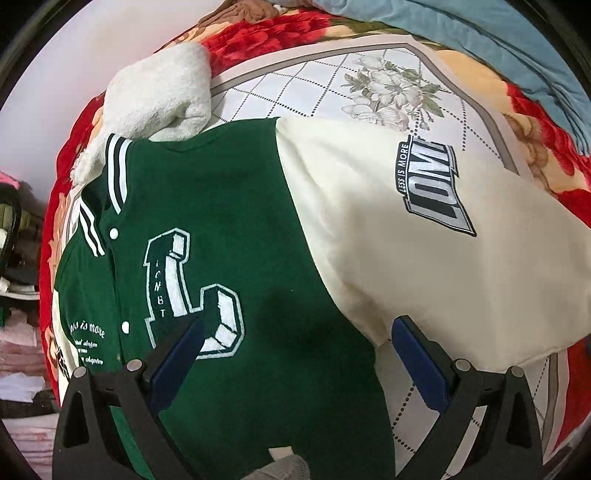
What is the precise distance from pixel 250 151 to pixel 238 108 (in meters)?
0.112

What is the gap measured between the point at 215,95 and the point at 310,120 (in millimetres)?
196

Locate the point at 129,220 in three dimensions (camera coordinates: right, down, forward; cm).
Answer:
(-20.8, -4.2, 22.5)

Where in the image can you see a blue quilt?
(480, 33)

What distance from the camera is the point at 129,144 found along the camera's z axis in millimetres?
216

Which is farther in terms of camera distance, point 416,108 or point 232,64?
point 232,64

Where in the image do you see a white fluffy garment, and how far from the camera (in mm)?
(159, 92), 221 mm

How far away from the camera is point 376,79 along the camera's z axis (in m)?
0.222

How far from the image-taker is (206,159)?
0.217 meters

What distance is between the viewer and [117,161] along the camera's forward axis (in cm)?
21.3

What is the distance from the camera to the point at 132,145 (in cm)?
21.6

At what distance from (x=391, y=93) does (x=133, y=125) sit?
1.162ft

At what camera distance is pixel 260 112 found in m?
0.247

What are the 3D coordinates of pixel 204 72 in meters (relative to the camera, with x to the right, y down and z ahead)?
(-0.140, -0.278, 0.242)

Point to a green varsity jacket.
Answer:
[251,206]

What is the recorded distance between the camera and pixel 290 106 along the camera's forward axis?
239 mm

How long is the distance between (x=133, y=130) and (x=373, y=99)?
329 millimetres

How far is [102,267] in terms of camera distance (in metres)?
0.235
